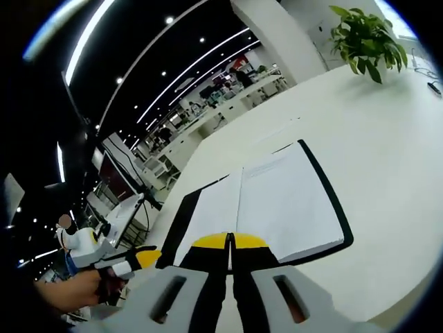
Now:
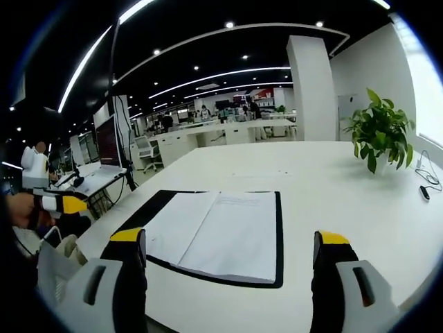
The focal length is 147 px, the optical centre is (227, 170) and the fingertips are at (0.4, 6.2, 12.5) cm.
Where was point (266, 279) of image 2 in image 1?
[334, 241]
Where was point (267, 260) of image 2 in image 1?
[326, 218]
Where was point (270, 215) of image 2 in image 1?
[305, 165]
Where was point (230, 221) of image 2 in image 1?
[267, 192]
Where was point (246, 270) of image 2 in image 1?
[310, 241]
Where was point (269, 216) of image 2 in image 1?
[304, 167]
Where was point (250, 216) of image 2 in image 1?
[285, 176]
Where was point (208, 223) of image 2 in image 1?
[245, 205]
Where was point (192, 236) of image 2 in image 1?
[234, 227]
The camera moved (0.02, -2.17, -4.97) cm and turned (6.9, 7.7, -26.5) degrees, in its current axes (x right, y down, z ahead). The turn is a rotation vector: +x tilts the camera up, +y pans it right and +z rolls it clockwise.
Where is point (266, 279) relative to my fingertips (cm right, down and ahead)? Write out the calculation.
In image 1: (334, 241)
Lens distortion: too large to triangulate
Depth ≈ 19.1 cm
Right of the camera ≈ 6.6 cm
Down from the camera ≈ 18.3 cm
From the fingertips = (right, down, depth) - fingertips = (6.6, 18.3, 19.1) - (0.4, 6.2, 12.5) = (6.2, 12.1, 6.6) cm
Is that point where the fingertips would close? no
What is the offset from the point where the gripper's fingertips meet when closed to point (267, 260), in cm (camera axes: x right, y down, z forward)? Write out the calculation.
In image 1: (326, 218)
Lens distortion: too large to triangulate
Depth ≈ 22.7 cm
Right of the camera ≈ 7.4 cm
Down from the camera ≈ 16.6 cm
From the fingertips = (right, down, depth) - fingertips = (7.4, 16.6, 22.7) - (0.4, 6.2, 12.5) = (7.0, 10.4, 10.2) cm
Is that point where the fingertips would close? no
